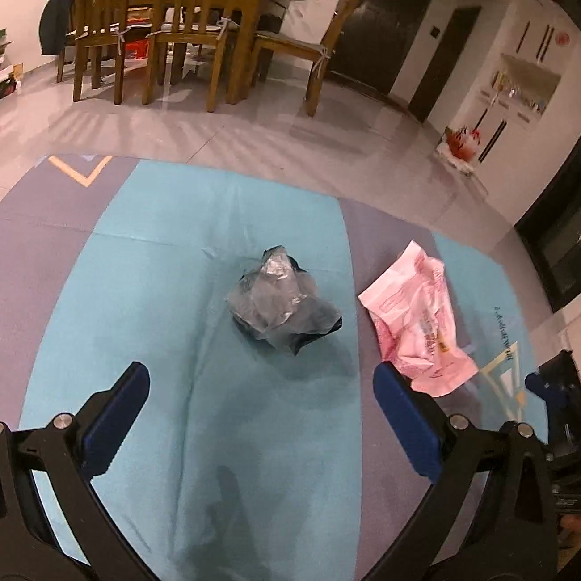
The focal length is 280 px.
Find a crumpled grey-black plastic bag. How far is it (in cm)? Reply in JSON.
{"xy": [283, 306], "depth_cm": 17.1}
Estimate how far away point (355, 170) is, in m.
1.081
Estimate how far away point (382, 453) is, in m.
0.167
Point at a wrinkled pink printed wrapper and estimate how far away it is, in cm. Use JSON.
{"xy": [421, 320], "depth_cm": 19.3}
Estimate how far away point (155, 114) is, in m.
1.020
